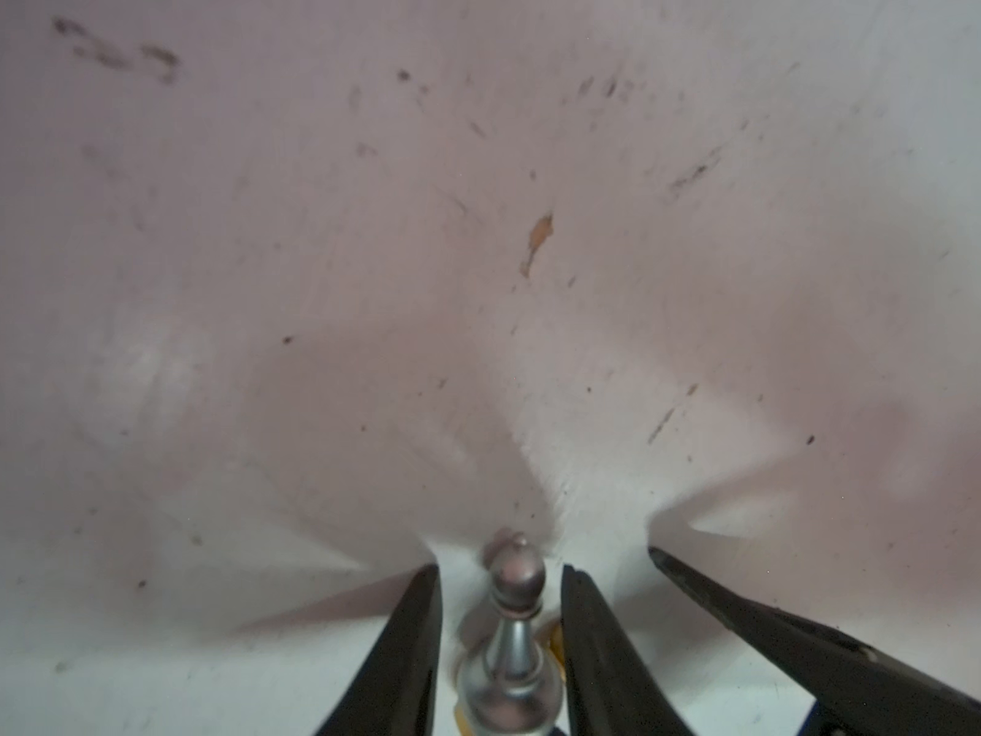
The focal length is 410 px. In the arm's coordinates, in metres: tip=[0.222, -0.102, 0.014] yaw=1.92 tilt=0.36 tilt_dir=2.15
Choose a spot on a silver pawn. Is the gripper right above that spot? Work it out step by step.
Silver pawn: at (510, 678)
Spot straight below the gripper: (494, 585)
Error right in the picture: about 0.002 m
Error up in the picture: about -0.024 m
Picture right, in the arm's axes = (cos(yaw), sin(yaw)) = (cos(1.92), sin(1.92)) = (-0.342, 0.940)
Picture up, in the arm's axes = (-sin(yaw), cos(yaw)) = (-0.940, -0.342)
Move = error right * picture right + error up * picture up = 0.002 * (-0.342, 0.940) + (-0.024) * (-0.940, -0.342) = (0.022, 0.010) m
Target = tip + move = (0.222, -0.102) + (0.022, 0.010) = (0.244, -0.092) m
Length of the move = sqrt(0.022^2 + 0.010^2) = 0.024 m
Lined up (within 0.02 m)? 0.024 >= 0.02, so no
